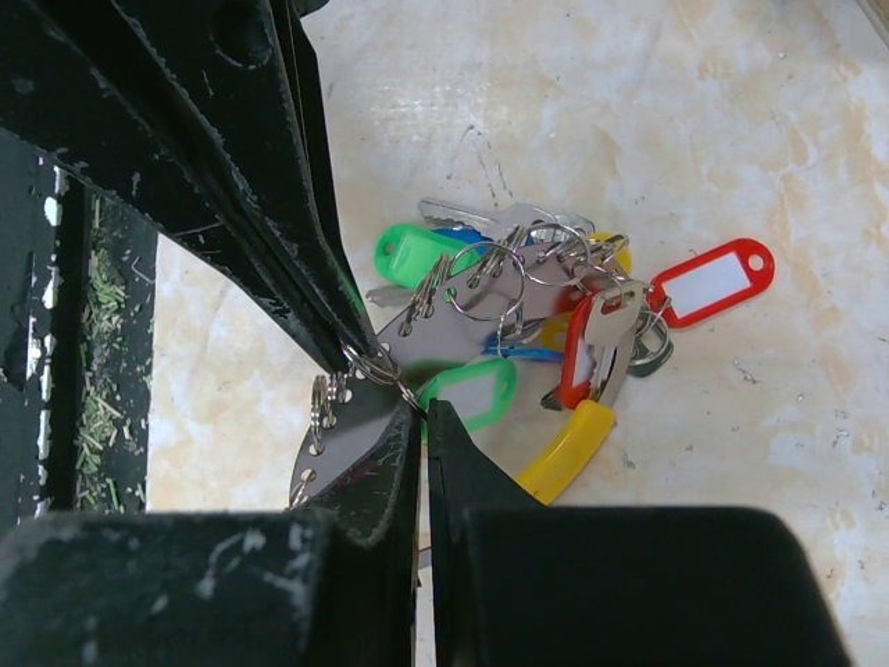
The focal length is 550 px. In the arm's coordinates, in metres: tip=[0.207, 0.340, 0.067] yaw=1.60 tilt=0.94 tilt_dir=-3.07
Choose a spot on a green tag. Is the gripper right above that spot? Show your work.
Green tag: at (479, 389)
Where the gripper would land: (440, 401)
Offset right in the image ≈ 0.014 m
Offset up in the image ≈ 0.006 m
Image right, in the arm's axes = (cos(yaw), sin(yaw)) = (cos(1.60), sin(1.60)) = (-0.029, 1.000)
Image up, in the arm's axes = (-sin(yaw), cos(yaw)) = (-1.000, -0.029)
Move = offset right × image right + offset up × image up = 0.014 × (-0.029, 1.000) + 0.006 × (-1.000, -0.029) = (-0.006, 0.014) m
Goal = tip + move = (0.207, 0.340) + (-0.006, 0.014) = (0.201, 0.354) m
Distance to move = √((-0.006)² + 0.014²) = 0.015 m
Lined up (within 0.02 m)? 0.015 < 0.02, so yes
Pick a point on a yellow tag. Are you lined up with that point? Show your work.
Yellow tag: at (563, 459)
Where the gripper would land: (440, 401)
Offset right in the image ≈ 0.043 m
Offset up in the image ≈ -0.019 m
Image right, in the arm's axes = (cos(yaw), sin(yaw)) = (cos(1.60), sin(1.60)) = (-0.029, 1.000)
Image up, in the arm's axes = (-sin(yaw), cos(yaw)) = (-1.000, -0.029)
Move = offset right × image right + offset up × image up = 0.043 × (-0.029, 1.000) + (-0.019) × (-1.000, -0.029) = (0.018, 0.044) m
Goal = tip + move = (0.207, 0.340) + (0.018, 0.044) = (0.225, 0.384) m
Distance to move = √(0.018² + 0.044²) = 0.048 m
Lined up (within 0.02 m)? 0.048 ≥ 0.02, so no
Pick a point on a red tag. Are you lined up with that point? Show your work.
Red tag: at (736, 271)
Where the gripper would land: (440, 401)
Offset right in the image ≈ 0.109 m
Offset up in the image ≈ 0.049 m
Image right, in the arm's axes = (cos(yaw), sin(yaw)) = (cos(1.60), sin(1.60)) = (-0.029, 1.000)
Image up, in the arm's axes = (-sin(yaw), cos(yaw)) = (-1.000, -0.029)
Move = offset right × image right + offset up × image up = 0.109 × (-0.029, 1.000) + 0.049 × (-1.000, -0.029) = (-0.052, 0.108) m
Goal = tip + move = (0.207, 0.340) + (-0.052, 0.108) = (0.155, 0.448) m
Distance to move = √((-0.052)² + 0.108²) = 0.120 m
Lined up (within 0.02 m)? 0.120 ≥ 0.02, so no
